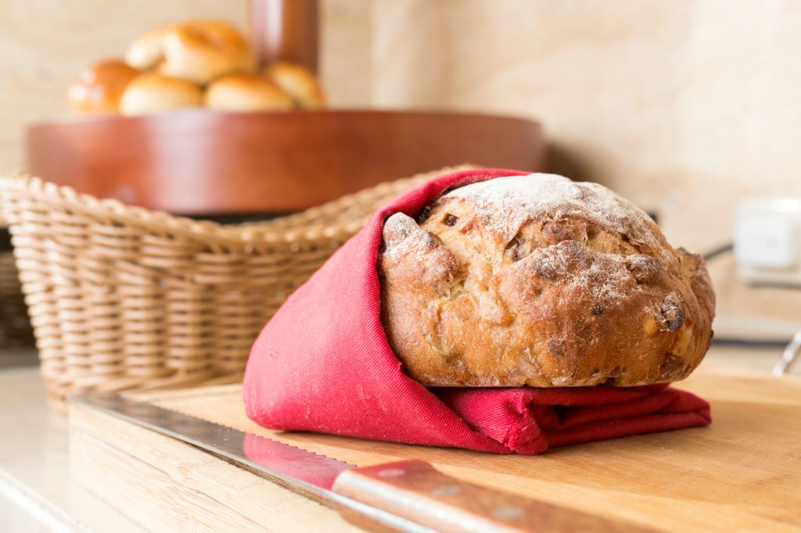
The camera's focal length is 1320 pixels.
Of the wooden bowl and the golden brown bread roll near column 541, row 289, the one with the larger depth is the wooden bowl.
